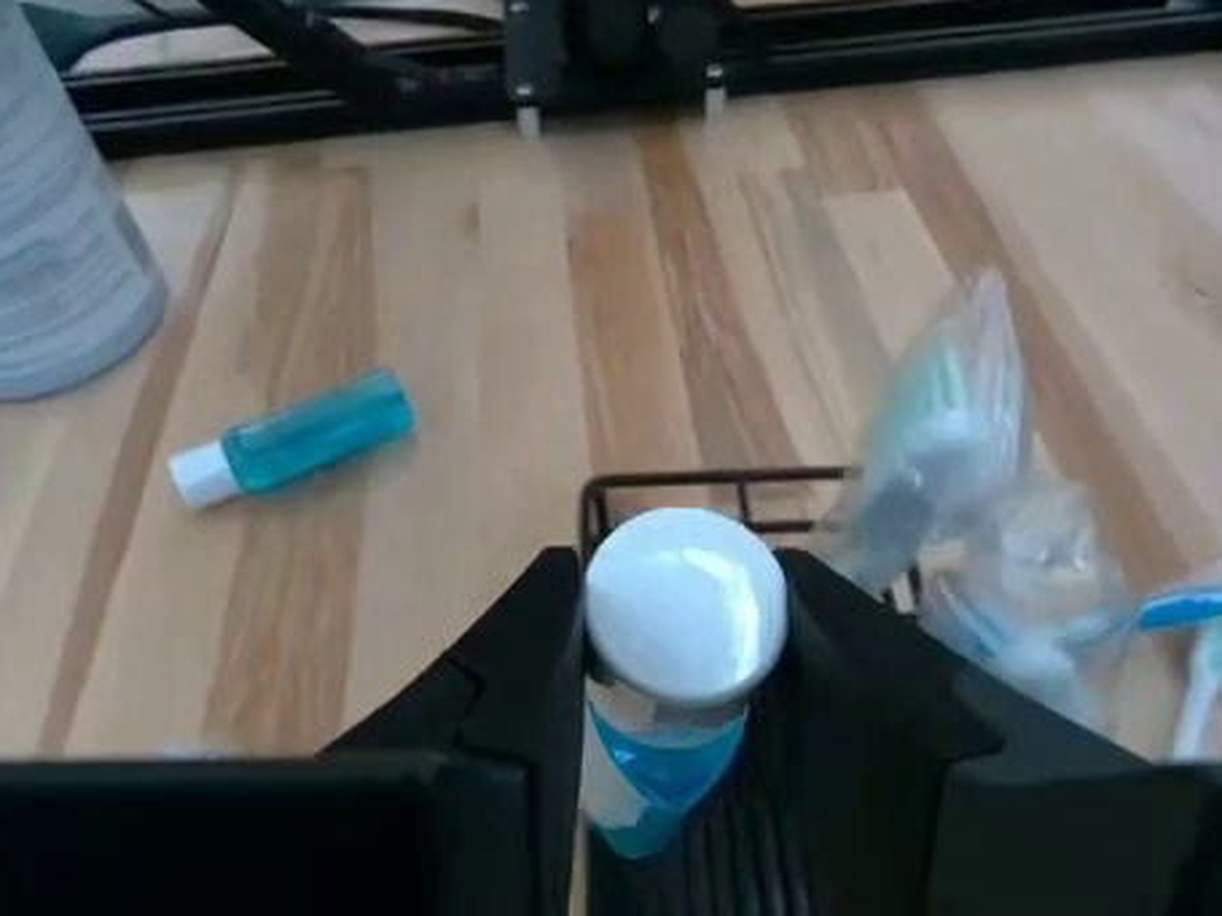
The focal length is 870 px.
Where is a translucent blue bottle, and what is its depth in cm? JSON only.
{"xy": [280, 447], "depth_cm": 33.2}
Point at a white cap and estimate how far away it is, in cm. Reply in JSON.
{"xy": [686, 578], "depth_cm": 9.4}
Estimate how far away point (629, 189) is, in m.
0.46
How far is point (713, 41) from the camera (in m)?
0.49
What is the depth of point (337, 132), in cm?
50.6
